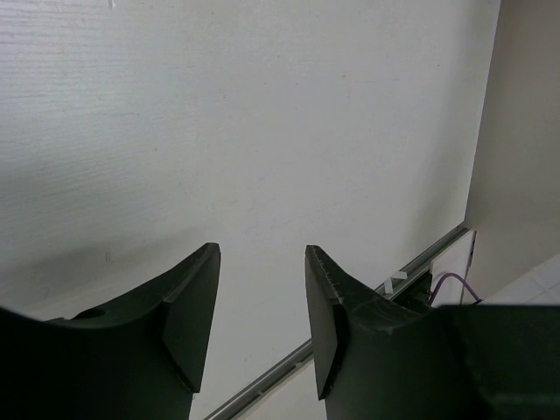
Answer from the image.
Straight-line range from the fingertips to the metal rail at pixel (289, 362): 0.307m.
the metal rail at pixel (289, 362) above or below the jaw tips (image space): Below.
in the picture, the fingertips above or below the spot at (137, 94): Below.
